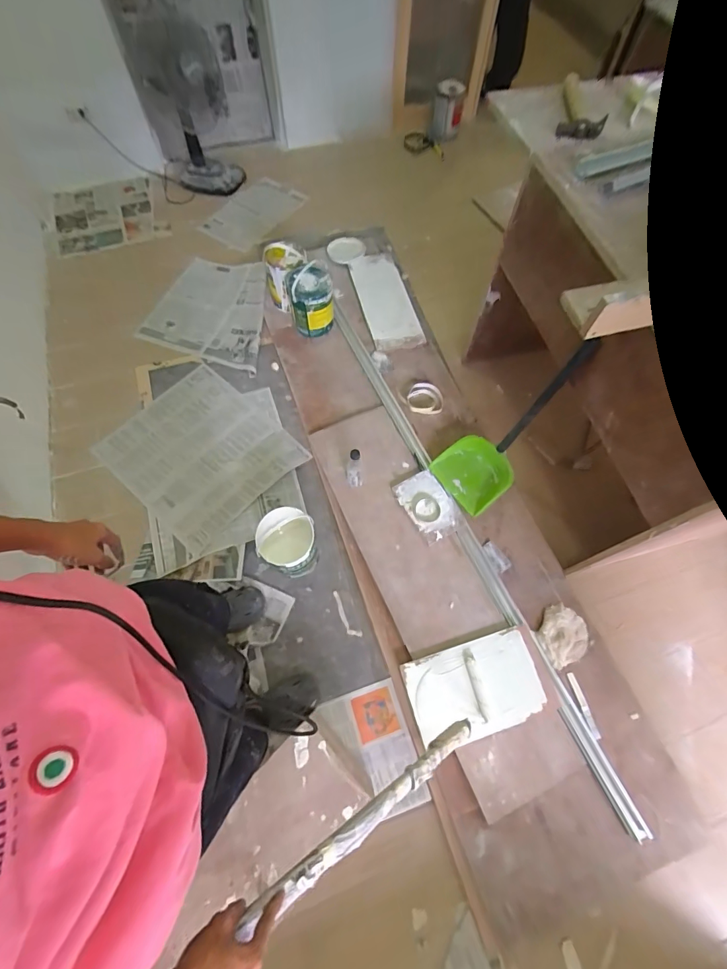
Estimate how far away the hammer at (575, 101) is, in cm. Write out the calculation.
Edges: (575, 73), (575, 139)
Real span parallel to the image plane ≈ 17.9 cm
Apparent span = 139 - 73 = 66 px
Focal length ≈ 410 px
Depth = focal length * real span / apparent span = 410 * 17.9 / 66 = 111.2 cm
